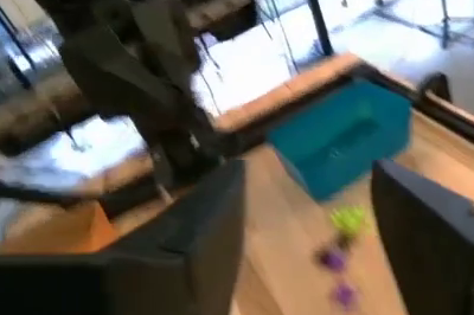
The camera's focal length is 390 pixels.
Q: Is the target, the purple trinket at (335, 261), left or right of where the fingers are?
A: Easy: right.
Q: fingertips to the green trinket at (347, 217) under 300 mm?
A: no
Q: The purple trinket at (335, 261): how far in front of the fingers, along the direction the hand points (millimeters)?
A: 250 mm along the approach axis.
